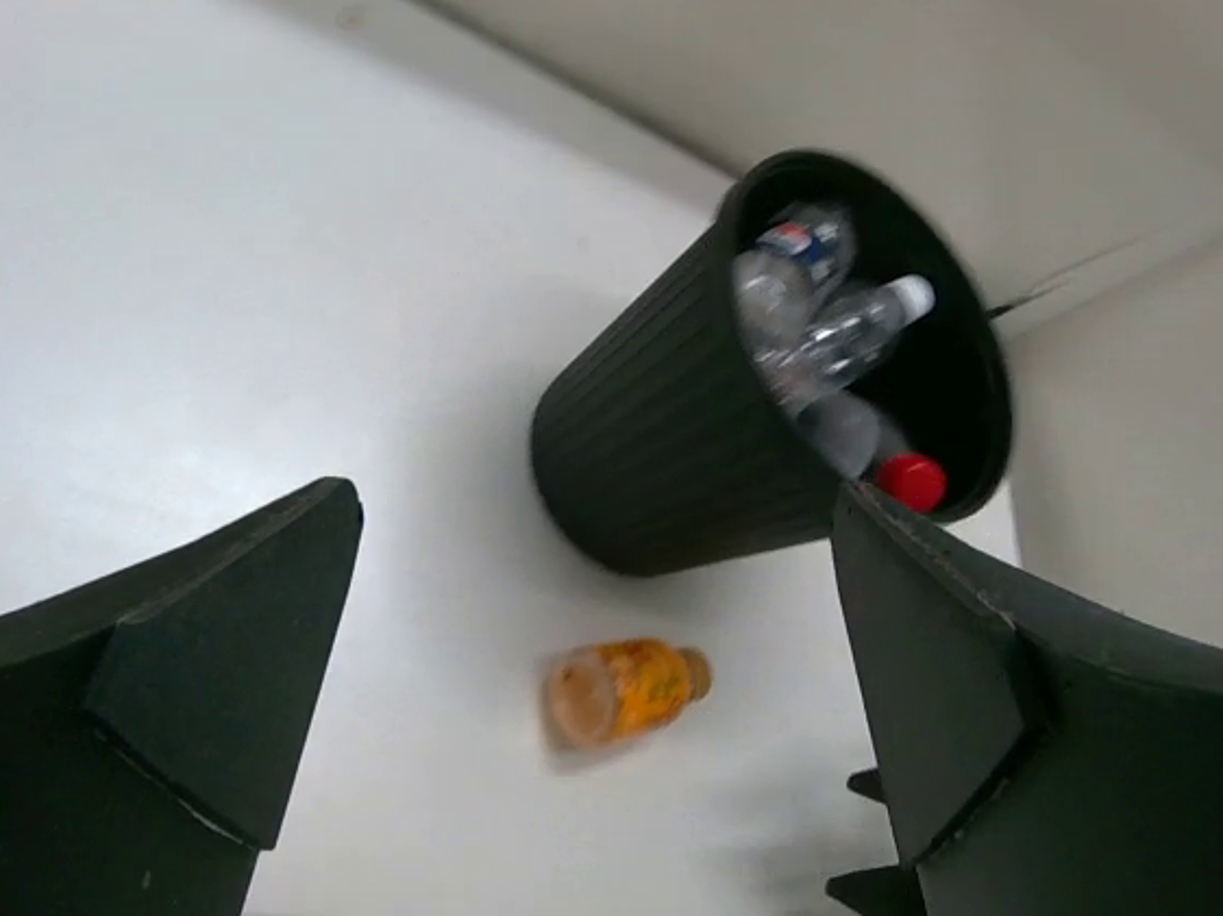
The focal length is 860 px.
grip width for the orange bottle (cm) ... 5.8
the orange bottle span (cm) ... 12.0
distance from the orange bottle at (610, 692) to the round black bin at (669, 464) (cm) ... 15.3
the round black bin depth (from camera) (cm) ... 50.5
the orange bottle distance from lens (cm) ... 53.5
